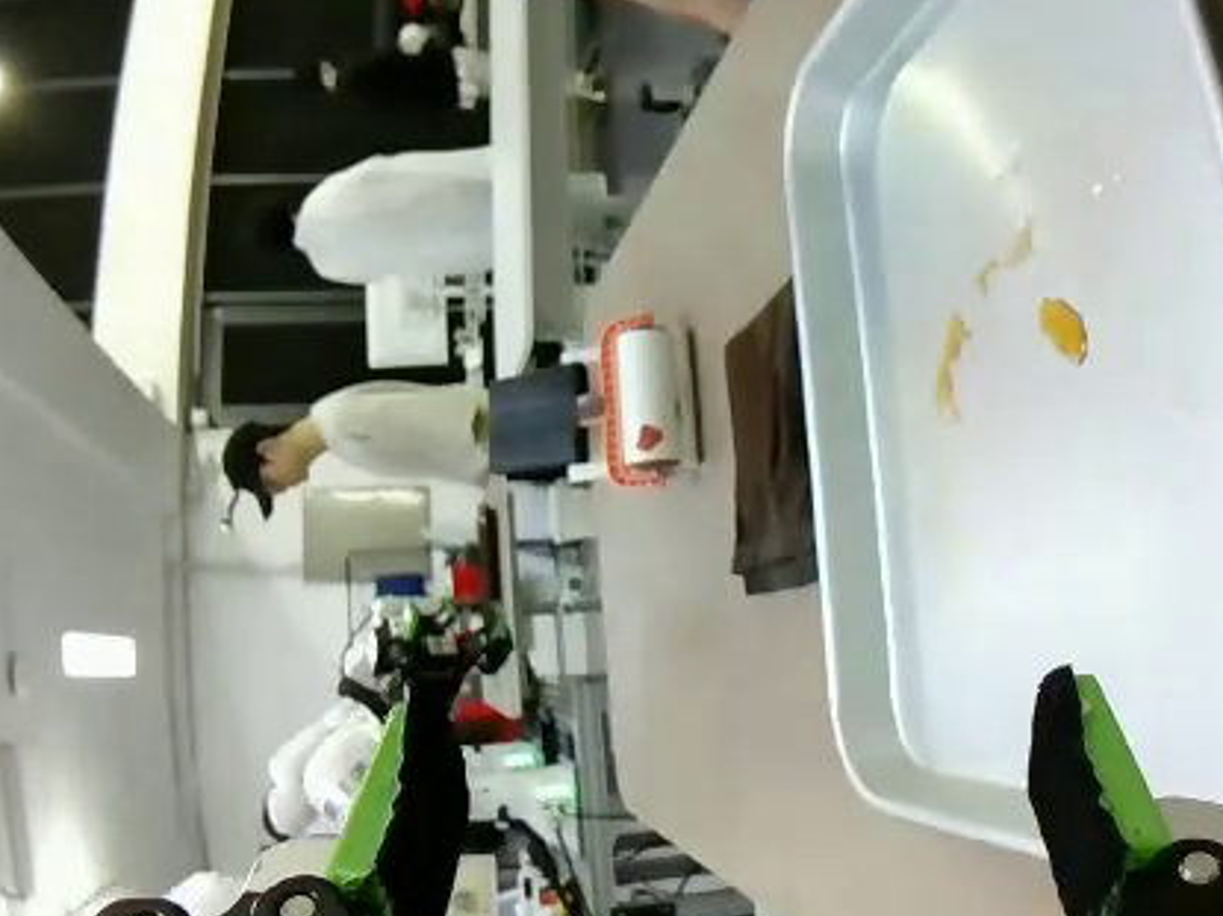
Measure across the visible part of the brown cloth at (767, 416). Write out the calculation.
Actual size ≈ 17.1 cm
Opposite edges: (763, 308), (776, 591)
Apparent size = sqrt((776 - 763)^2 + (591 - 308)^2) = 283 px
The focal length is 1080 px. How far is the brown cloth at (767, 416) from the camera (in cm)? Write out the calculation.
Depth = focal length * actual size / apparent size = 1080 * 17.1 / 283 = 65.3 cm
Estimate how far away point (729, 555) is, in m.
0.759
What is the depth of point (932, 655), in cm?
45.6
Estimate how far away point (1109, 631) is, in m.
0.334
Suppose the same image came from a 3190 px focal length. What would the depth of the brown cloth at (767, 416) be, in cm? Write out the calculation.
Depth = focal length * actual size / apparent size = 3190 * 17.1 / 283 = 192.8 cm
